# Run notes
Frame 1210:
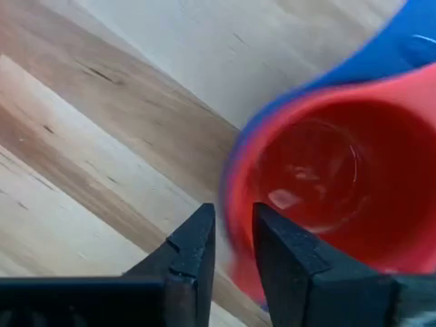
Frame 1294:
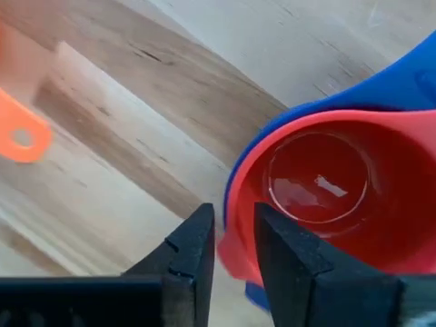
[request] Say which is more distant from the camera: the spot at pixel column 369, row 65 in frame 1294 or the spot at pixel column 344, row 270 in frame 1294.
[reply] The spot at pixel column 369, row 65 in frame 1294.
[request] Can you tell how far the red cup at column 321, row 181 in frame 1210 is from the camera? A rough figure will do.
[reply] 15 cm.
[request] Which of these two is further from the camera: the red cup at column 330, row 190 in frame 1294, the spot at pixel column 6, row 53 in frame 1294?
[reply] The spot at pixel column 6, row 53 in frame 1294.
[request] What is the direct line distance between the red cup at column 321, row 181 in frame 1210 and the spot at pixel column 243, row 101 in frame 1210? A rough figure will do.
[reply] 6 cm.
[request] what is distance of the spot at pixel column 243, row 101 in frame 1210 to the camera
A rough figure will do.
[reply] 15 cm.
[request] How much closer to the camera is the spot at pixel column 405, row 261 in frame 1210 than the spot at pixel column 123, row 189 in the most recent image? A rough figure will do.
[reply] 7 cm.
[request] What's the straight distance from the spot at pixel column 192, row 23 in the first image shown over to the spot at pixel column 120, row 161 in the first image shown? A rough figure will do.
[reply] 8 cm.
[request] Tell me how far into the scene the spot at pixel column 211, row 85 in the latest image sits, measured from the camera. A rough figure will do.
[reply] 15 cm.
